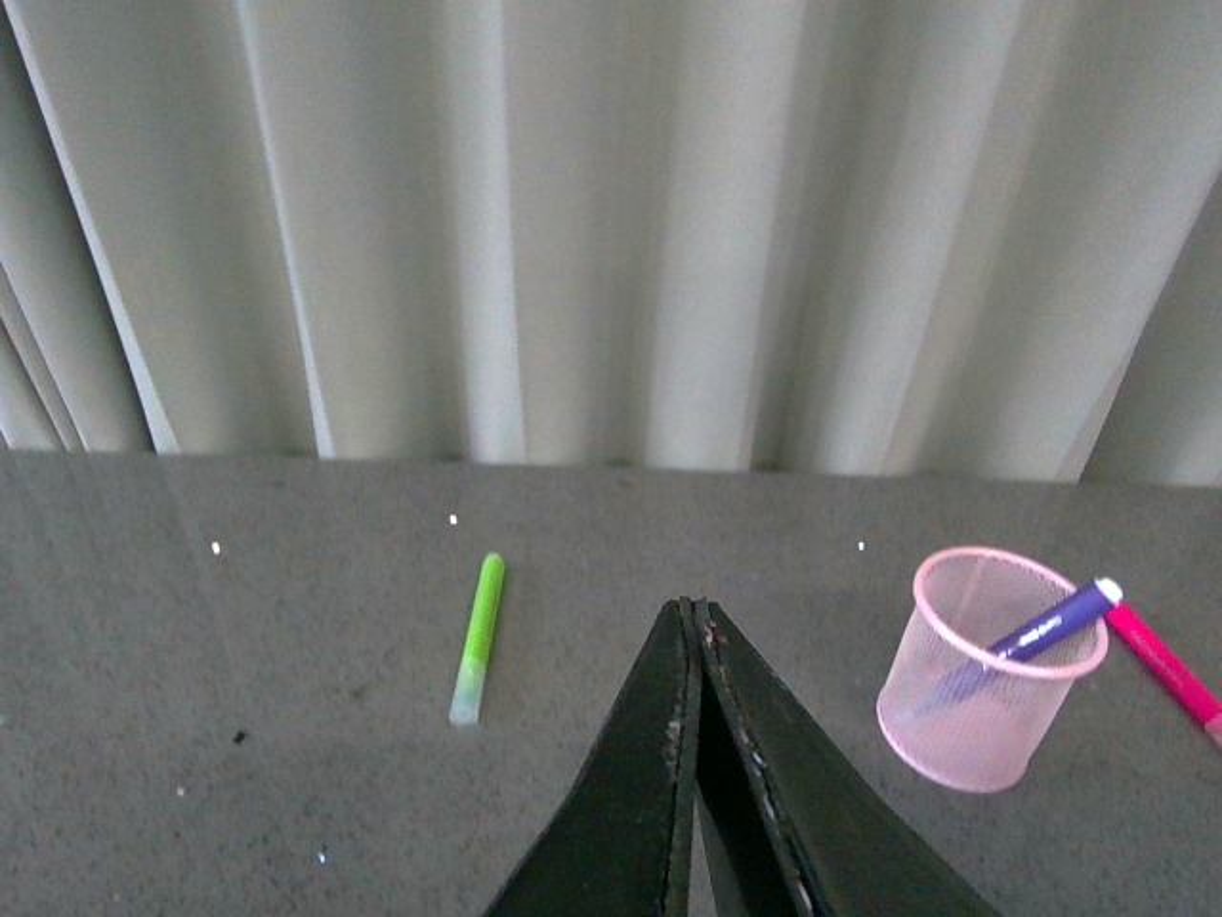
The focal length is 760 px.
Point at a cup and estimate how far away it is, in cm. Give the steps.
Location: (974, 744)
Endpoints: (907, 761), (1043, 567)
Apparent size = sqrt((1043 - 907)^2 + (761 - 567)^2) = 237 px
Real size ≈ 12.5 cm
Distance = focal length * real size / apparent size = 760 * 12.5 / 237 = 40.1 cm
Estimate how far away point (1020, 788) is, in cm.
39.8
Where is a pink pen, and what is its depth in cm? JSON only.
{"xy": [1135, 631], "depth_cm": 49.2}
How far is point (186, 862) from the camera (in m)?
0.343
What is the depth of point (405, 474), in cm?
62.5
